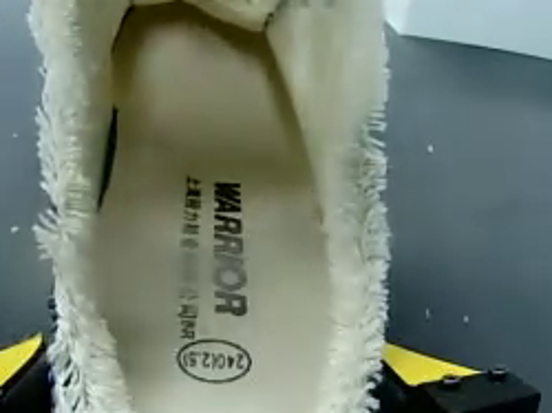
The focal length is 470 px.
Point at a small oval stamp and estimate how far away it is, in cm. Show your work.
Pixel: (213, 358)
Edges: (177, 361), (250, 361)
Apparent size = 250 - 177 = 73 px
Real size ≈ 1.7 cm
Depth = focal length × real size / apparent size = 470 × 1.7 / 73 = 10.9 cm
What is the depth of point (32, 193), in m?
0.169
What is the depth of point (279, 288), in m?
0.117
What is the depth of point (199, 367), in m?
0.099
